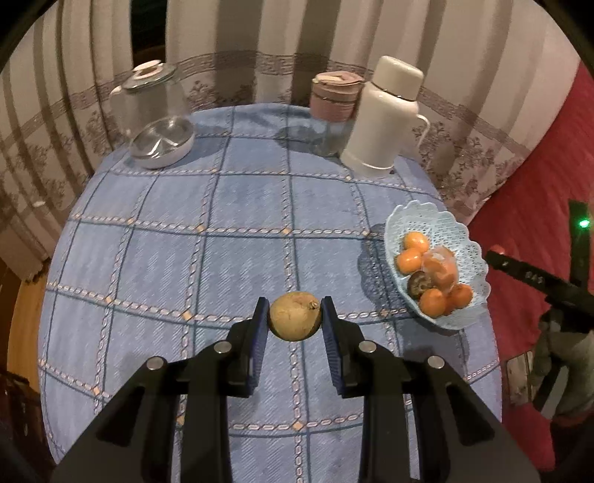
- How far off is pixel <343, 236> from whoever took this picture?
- 34.5 centimeters.
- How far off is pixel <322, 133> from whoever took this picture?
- 45.4 centimeters.
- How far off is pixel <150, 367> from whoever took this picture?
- 6.2 centimeters.
